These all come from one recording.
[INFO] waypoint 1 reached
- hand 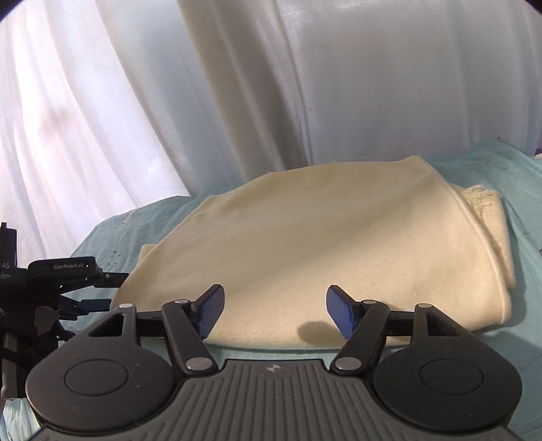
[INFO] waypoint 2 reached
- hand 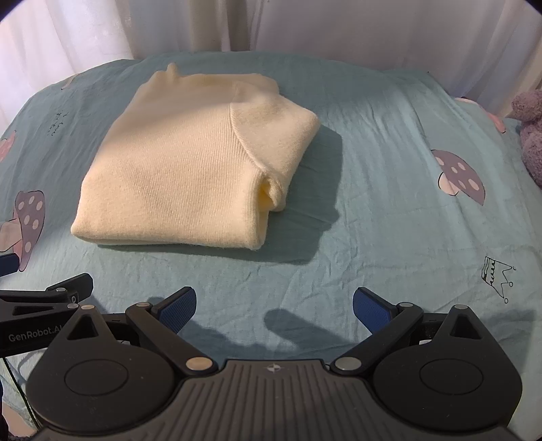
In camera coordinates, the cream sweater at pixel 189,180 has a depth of 19.3 cm.
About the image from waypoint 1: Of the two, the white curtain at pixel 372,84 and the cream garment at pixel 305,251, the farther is the white curtain.
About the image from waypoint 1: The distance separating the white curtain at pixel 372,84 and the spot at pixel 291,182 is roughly 24.1 cm.
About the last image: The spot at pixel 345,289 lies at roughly 20.0 cm from the camera.
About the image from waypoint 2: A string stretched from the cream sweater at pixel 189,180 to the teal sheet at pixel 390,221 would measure 18.6 cm.
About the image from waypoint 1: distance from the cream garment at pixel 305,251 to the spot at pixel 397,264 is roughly 9.6 cm
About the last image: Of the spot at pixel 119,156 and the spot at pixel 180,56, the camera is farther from the spot at pixel 180,56.
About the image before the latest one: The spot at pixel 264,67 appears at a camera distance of 38.2 cm.
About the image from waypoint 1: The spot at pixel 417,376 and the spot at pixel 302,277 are 18.1 cm apart.
